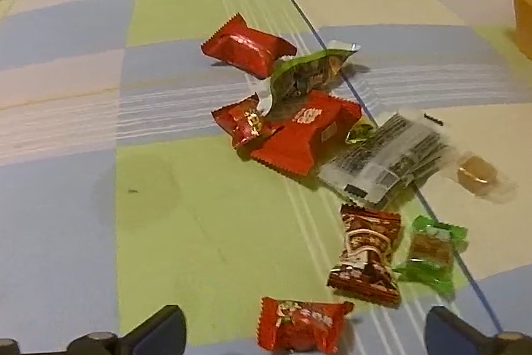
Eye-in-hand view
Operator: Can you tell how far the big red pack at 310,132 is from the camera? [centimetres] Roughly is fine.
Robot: It's about 27 cm away.
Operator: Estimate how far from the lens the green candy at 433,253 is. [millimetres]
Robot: Its depth is about 224 mm.
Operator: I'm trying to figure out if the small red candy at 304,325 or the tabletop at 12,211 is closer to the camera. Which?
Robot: The small red candy, it seems.
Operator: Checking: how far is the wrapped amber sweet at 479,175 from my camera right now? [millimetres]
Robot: Looks like 269 mm.
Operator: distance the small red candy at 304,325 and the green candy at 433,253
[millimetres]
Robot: Around 78 mm, point to point.
